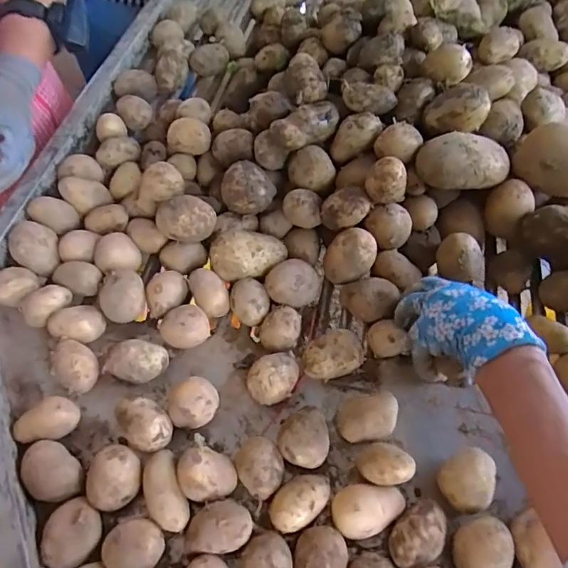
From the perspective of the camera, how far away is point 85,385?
528 mm

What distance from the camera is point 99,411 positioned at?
537 millimetres

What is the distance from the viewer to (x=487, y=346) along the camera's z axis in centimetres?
40.5

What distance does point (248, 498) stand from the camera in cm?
48.3

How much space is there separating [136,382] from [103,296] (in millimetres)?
106

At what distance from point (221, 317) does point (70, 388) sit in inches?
7.21

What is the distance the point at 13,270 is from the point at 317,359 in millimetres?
381

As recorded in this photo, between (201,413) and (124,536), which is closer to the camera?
(124,536)

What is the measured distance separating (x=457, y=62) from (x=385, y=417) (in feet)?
1.436

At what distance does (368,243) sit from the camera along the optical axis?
0.564m

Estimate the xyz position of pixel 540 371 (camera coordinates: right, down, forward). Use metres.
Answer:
(0.196, 0.067, 0.374)

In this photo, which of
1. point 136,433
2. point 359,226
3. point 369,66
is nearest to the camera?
point 136,433

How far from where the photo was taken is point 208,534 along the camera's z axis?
0.434 metres

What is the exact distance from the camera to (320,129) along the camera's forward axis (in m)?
0.617

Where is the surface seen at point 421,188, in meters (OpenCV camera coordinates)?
(0.173, -0.119, 0.613)

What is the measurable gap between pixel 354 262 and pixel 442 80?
0.263m

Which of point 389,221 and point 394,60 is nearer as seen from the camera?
point 389,221

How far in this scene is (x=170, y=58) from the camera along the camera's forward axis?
809 mm

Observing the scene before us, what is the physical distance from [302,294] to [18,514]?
1.144ft

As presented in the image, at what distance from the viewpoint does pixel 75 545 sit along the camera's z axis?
0.435m

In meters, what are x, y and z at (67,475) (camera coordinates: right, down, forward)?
(-0.206, 0.182, 0.466)

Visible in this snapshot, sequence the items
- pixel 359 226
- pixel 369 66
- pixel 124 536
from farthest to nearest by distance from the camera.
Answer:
pixel 369 66, pixel 359 226, pixel 124 536

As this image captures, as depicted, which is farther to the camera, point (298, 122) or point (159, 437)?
point (298, 122)
